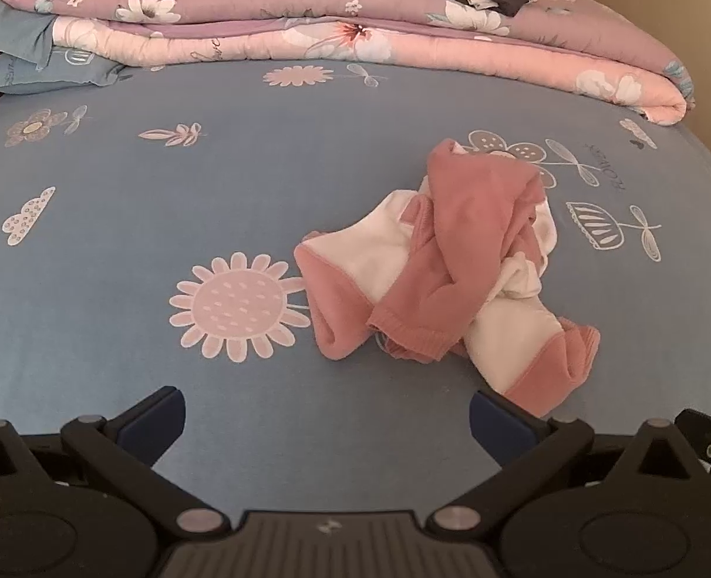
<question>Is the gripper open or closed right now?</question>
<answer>The gripper is open, with its two fingers spread wide apart.</answer>
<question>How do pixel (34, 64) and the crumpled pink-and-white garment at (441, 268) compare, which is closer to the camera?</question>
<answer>The crumpled pink-and-white garment at (441, 268)</answer>
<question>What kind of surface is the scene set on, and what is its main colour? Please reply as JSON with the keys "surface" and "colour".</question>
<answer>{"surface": "bed", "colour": "blue"}</answer>
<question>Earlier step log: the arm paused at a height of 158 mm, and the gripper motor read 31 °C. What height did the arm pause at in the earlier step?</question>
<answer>158 mm</answer>
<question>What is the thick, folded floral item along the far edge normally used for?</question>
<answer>It is normally used to cover someone and keep them warm while they sleep.</answer>
